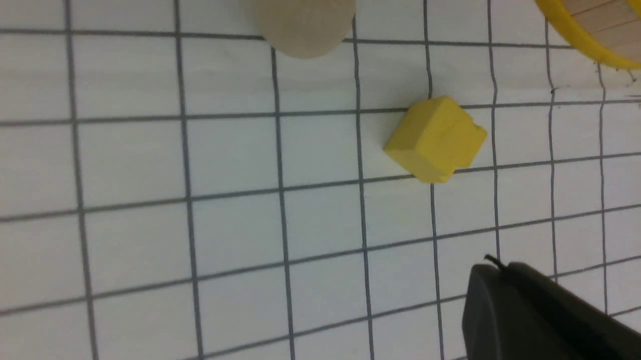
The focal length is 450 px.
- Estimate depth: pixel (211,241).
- about 23.5 cm
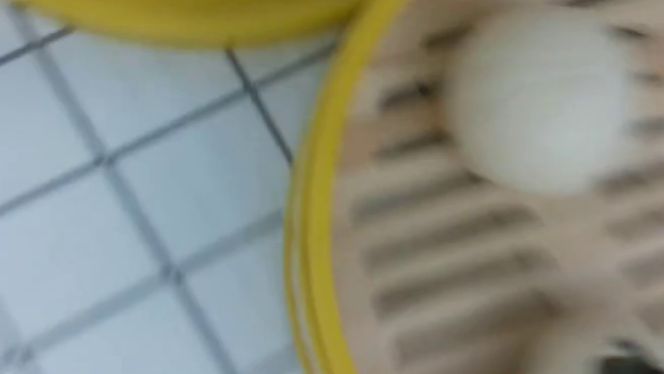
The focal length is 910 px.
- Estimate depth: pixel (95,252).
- about 28.7 cm
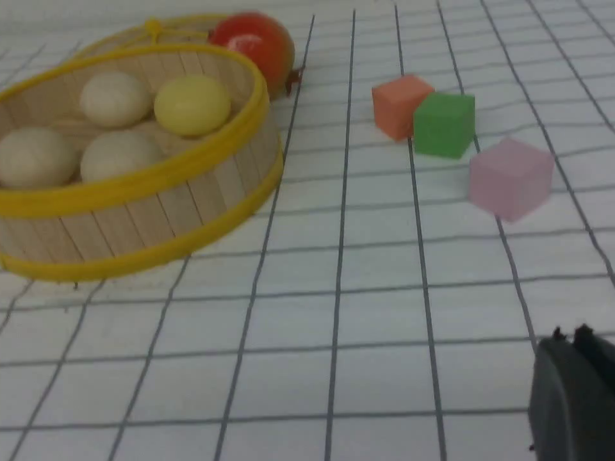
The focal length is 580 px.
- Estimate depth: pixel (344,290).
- about 32.3 cm
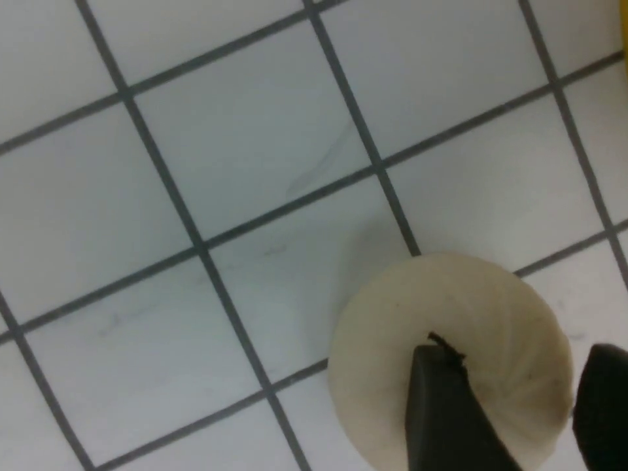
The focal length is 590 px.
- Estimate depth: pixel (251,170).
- about 14.2 cm
